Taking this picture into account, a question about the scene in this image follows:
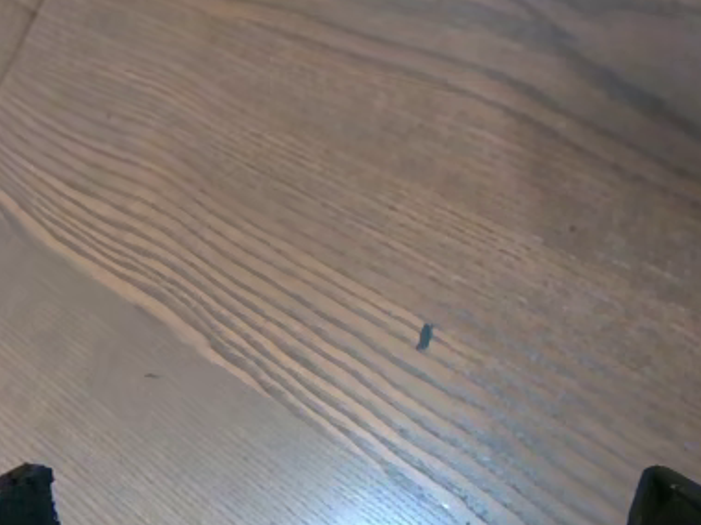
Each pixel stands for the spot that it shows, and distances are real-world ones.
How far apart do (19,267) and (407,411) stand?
11.09 inches

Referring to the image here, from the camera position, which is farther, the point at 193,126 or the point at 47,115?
the point at 47,115

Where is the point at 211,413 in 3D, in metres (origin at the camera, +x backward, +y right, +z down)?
(-0.346, -0.081, 0.088)

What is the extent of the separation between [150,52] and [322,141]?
0.144 meters

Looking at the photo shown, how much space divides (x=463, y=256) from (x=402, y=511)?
0.137m

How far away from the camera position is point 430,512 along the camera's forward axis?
30.3 cm

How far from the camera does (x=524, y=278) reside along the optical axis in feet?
1.020

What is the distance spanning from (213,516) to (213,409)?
6.0cm

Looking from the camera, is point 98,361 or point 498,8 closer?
point 498,8

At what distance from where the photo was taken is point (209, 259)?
36.4 cm

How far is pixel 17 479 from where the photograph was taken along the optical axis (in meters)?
0.084

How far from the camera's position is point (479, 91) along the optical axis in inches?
13.21

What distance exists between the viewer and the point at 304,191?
1.163 ft

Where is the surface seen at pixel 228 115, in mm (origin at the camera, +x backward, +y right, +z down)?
(-378, -77, -92)

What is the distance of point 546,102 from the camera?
1.063ft

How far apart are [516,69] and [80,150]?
285 millimetres

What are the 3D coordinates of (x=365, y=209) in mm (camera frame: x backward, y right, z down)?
(-342, 8, -29)

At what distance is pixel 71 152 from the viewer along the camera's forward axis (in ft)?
1.337

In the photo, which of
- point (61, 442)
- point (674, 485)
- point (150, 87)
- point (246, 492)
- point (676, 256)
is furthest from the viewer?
point (150, 87)

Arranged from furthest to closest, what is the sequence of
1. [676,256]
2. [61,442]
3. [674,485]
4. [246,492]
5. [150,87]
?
[150,87]
[61,442]
[246,492]
[676,256]
[674,485]

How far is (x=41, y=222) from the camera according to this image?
1.326 ft

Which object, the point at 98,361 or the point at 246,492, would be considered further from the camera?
the point at 98,361

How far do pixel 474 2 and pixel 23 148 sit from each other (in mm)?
317
